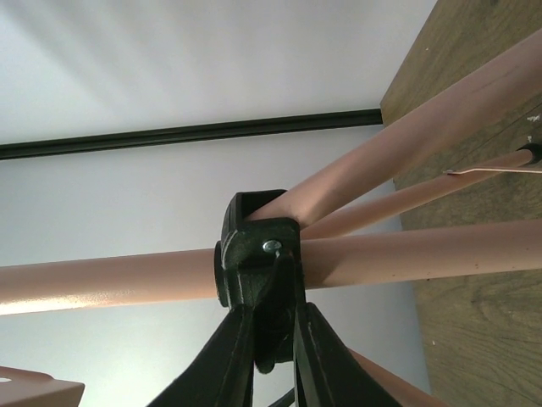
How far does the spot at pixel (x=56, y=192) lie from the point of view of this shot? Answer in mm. About 793 mm
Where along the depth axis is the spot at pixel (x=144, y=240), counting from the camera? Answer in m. About 0.760 m
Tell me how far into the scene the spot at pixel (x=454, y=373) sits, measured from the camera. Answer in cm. About 51.4 cm
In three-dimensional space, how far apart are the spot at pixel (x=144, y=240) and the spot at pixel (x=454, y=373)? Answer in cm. About 65.5 cm
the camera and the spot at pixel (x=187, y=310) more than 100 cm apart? No
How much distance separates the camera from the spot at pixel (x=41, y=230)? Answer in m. About 0.774 m
